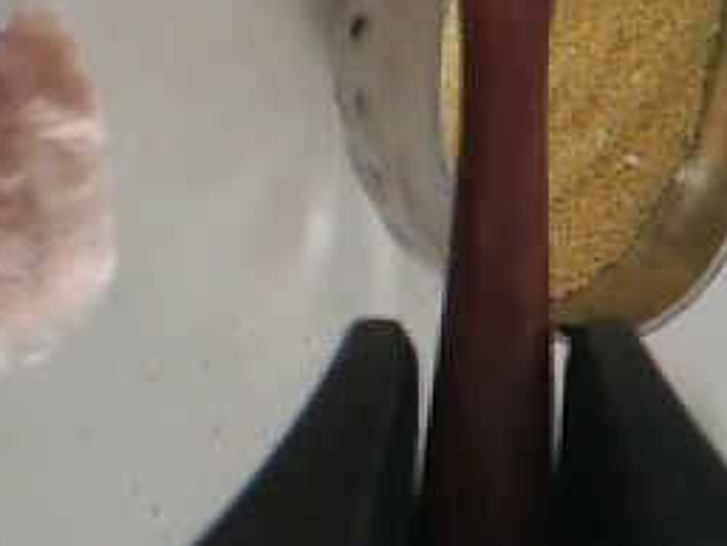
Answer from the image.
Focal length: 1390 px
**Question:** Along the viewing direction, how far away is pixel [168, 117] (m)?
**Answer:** Estimated at 0.313 m.

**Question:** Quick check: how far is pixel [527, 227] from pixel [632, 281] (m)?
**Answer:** Roughly 0.255 m in a straight line.

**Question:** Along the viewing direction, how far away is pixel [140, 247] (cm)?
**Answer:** Estimated at 31.5 cm.

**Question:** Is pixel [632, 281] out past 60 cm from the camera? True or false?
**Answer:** False.

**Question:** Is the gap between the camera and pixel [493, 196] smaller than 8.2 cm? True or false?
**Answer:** False.

